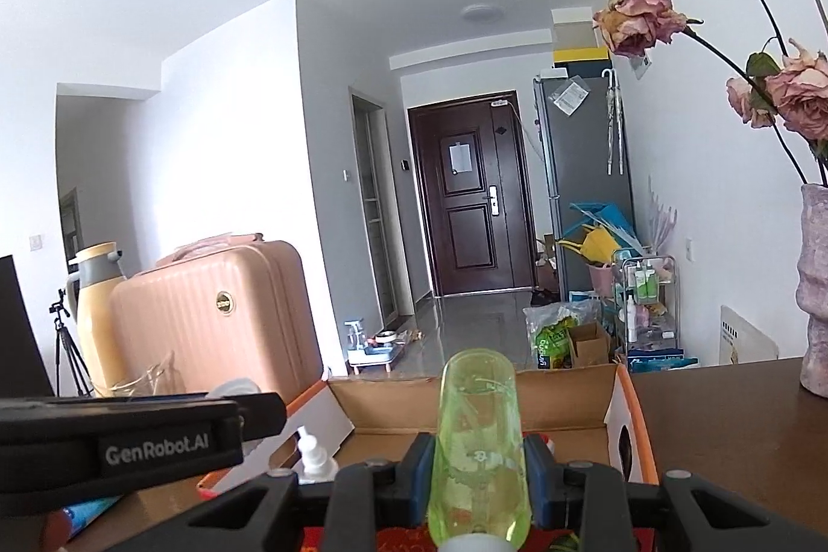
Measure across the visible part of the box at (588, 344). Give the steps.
Physical size: about 19.8 cm
Edges: (571, 347), (610, 342)
Apparent size = sqrt((610 - 571)^2 + (347 - 342)^2) = 39 px
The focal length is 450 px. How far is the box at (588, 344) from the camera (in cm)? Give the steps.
Distance from the camera = focal length * physical size / apparent size = 450 * 19.8 / 39 = 228.5 cm
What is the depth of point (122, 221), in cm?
283.2
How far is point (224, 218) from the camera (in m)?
2.702
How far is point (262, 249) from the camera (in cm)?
51.3
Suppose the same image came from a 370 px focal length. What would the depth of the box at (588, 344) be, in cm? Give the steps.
Distance from the camera = focal length * physical size / apparent size = 370 * 19.8 / 39 = 187.8 cm
